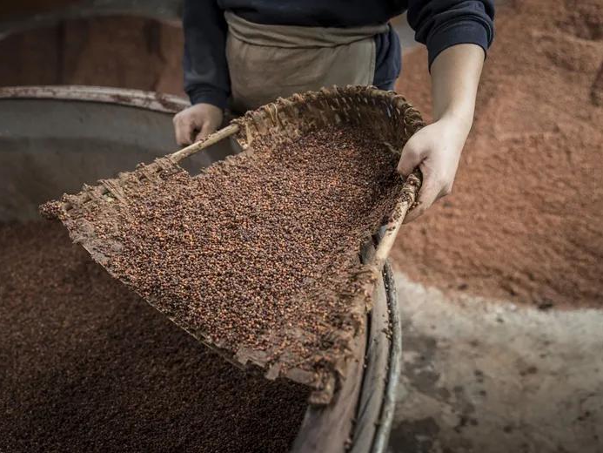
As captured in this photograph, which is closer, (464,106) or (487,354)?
(464,106)

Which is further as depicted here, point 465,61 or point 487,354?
point 487,354

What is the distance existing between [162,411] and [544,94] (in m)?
1.68

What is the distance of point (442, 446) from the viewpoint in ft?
4.82

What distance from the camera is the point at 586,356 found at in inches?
63.3

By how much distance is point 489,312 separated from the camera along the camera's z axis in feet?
5.79

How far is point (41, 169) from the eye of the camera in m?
1.80

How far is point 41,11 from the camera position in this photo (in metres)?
2.86

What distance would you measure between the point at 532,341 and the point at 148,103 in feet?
4.28

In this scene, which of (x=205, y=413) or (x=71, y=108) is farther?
(x=71, y=108)

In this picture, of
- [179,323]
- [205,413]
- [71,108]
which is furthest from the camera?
[71,108]

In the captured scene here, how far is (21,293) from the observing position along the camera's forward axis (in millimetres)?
1581

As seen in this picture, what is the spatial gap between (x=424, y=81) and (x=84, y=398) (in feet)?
5.52

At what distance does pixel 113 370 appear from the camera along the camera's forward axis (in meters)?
1.28

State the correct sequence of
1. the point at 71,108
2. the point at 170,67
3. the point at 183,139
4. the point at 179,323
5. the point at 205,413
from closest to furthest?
the point at 179,323, the point at 205,413, the point at 183,139, the point at 71,108, the point at 170,67

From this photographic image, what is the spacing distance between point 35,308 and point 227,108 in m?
0.75

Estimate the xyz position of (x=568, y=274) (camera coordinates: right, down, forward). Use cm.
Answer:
(82, 15, 174)

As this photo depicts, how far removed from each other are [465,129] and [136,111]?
98 cm

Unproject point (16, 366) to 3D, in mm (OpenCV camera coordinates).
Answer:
(-676, 331, 1322)

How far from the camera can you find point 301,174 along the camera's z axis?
113 cm

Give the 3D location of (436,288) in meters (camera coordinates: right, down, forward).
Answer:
(0.44, 0.20, 1.84)

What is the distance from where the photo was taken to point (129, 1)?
2.91 meters

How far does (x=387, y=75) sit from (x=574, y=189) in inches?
32.0
